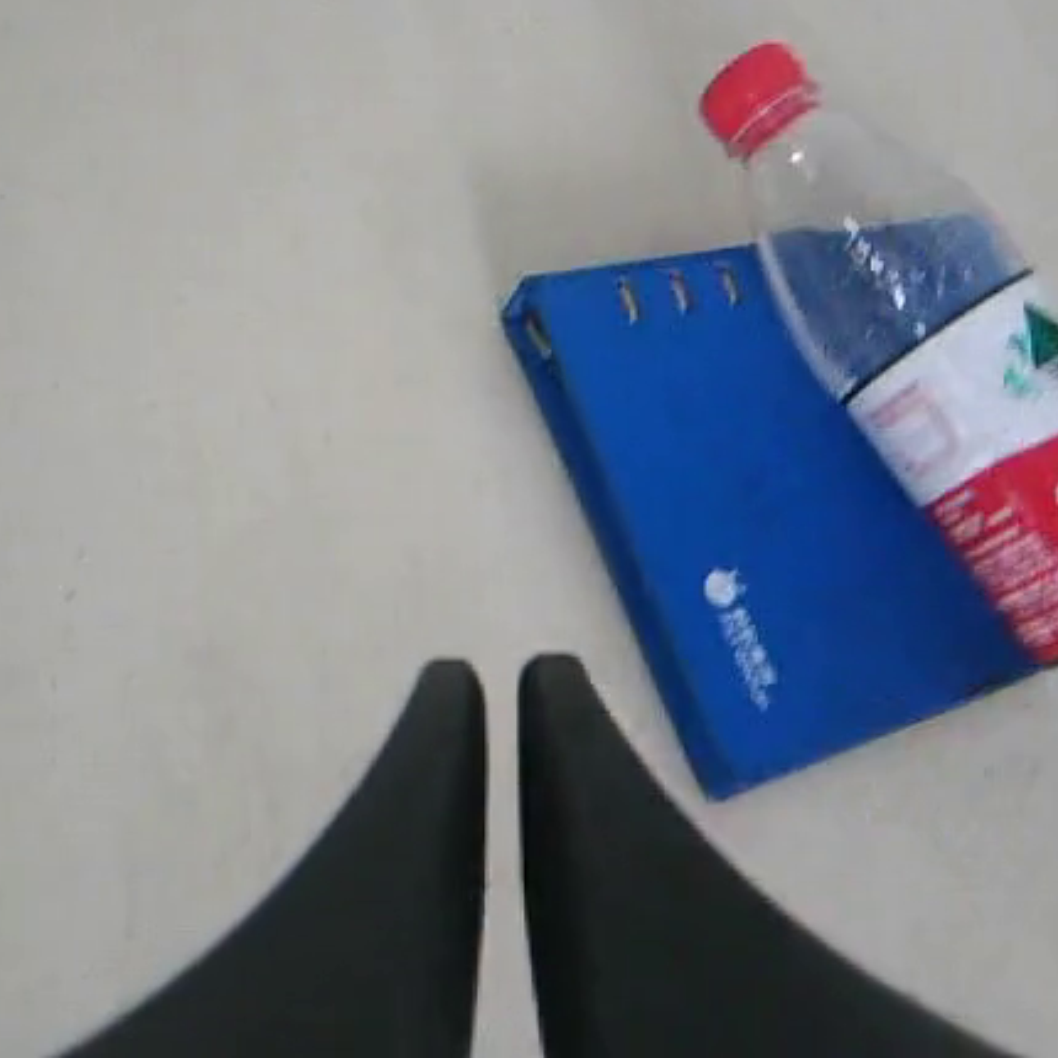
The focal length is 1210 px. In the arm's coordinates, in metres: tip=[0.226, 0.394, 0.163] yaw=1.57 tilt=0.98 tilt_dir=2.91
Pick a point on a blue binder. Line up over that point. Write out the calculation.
Blue binder: pixel (810, 621)
Where the gripper would land: (211, 994)
Gap right in the image ≈ 0.143 m
Gap up in the image ≈ 0.096 m
Image right, in the arm's axes = (cos(yaw), sin(yaw)) = (cos(1.57), sin(1.57)) = (0.001, 1.000)
Image up, in the arm's axes = (-sin(yaw), cos(yaw)) = (-1.000, 0.001)
Move = gap right · image right + gap up · image up = 0.143 · (0.001, 1.000) + 0.096 · (-1.000, 0.001) = (-0.096, 0.143) m
Goal = tip + move = (0.226, 0.394) + (-0.096, 0.143) = (0.130, 0.537) m
Length of the move = √((-0.096)² + 0.143²) = 0.172 m
Lined up before the move (within 0.02 m)? 0.172 ≥ 0.02, so no
